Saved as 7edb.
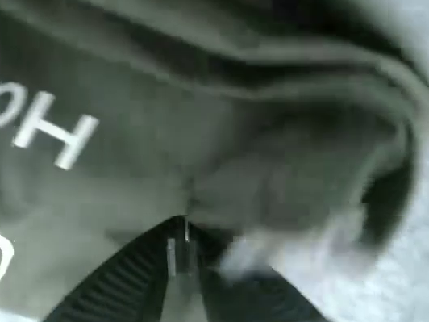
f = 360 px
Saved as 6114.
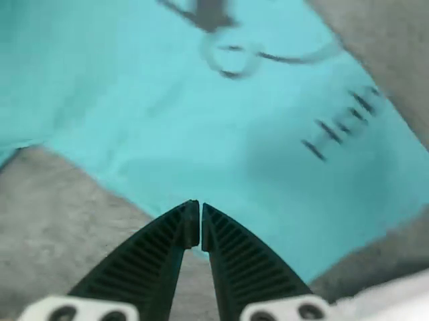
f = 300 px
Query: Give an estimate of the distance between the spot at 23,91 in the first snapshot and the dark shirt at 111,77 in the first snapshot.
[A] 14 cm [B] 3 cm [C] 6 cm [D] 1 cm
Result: [B]
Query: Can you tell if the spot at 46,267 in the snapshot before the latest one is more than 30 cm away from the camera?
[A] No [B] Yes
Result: [A]
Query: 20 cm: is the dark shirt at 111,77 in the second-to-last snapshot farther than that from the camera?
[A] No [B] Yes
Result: [A]
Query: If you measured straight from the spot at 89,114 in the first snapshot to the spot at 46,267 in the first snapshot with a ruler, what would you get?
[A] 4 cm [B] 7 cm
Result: [B]
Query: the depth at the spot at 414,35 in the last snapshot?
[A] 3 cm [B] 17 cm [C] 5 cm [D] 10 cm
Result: [B]
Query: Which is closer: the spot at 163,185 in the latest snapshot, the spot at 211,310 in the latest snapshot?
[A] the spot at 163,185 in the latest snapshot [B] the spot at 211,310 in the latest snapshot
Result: [A]
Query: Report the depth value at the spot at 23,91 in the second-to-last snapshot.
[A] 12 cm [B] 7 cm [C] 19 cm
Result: [A]
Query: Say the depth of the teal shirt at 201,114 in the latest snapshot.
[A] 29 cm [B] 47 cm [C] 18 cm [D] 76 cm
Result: [C]
